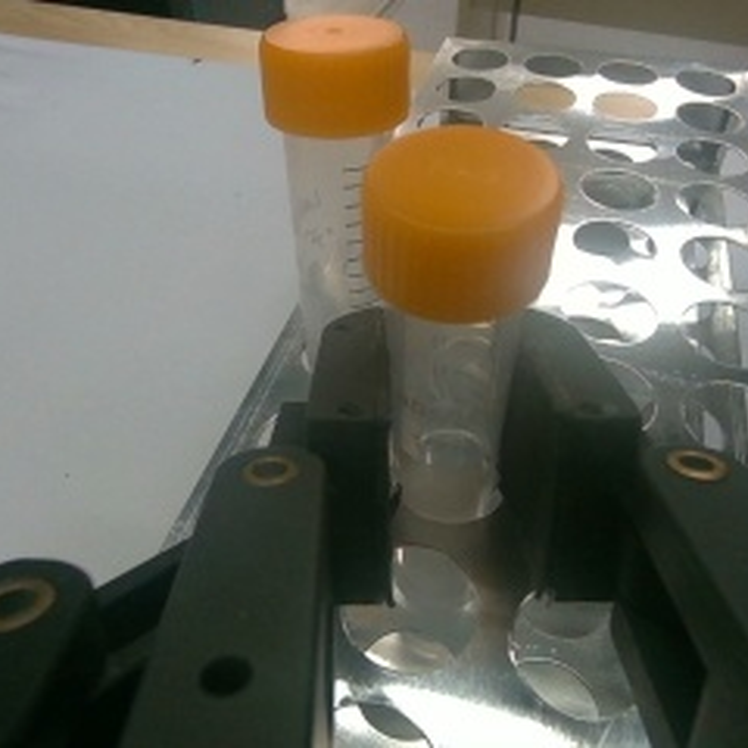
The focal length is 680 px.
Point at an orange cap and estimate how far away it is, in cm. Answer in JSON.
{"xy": [335, 57], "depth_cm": 8.8}
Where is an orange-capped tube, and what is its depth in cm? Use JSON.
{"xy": [462, 185], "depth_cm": 5.9}
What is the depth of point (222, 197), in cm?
29.4
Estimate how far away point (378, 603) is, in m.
0.08
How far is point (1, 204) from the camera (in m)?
0.29
